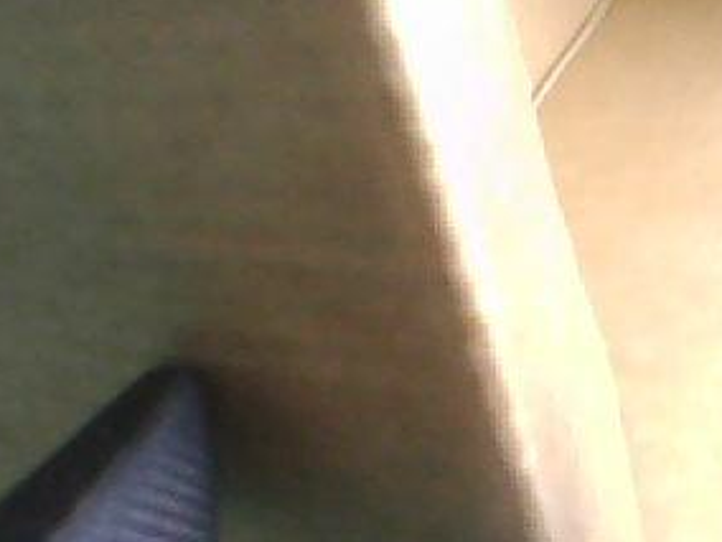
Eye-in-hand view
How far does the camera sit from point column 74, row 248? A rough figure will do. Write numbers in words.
twelve centimetres
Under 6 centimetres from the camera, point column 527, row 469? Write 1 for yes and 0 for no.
0
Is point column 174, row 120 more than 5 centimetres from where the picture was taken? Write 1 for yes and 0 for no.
1
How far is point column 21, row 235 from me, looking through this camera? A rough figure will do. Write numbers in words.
twelve centimetres
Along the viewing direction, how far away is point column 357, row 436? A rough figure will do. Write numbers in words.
twelve centimetres
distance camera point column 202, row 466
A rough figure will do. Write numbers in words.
twelve centimetres
